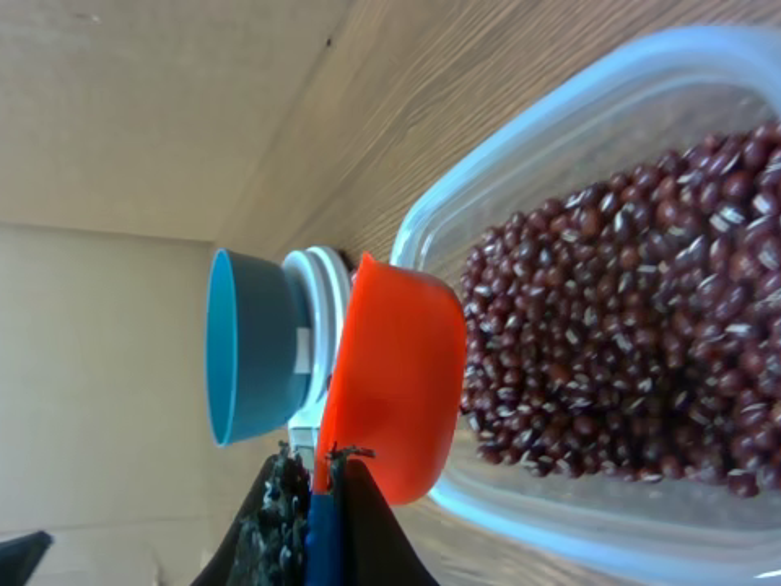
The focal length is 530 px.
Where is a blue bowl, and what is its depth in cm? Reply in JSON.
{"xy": [259, 368], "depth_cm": 38.7}
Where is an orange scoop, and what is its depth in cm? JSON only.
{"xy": [392, 404], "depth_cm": 12.3}
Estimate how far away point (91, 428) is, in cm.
113.5
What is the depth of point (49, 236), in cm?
113.6
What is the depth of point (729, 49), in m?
0.100
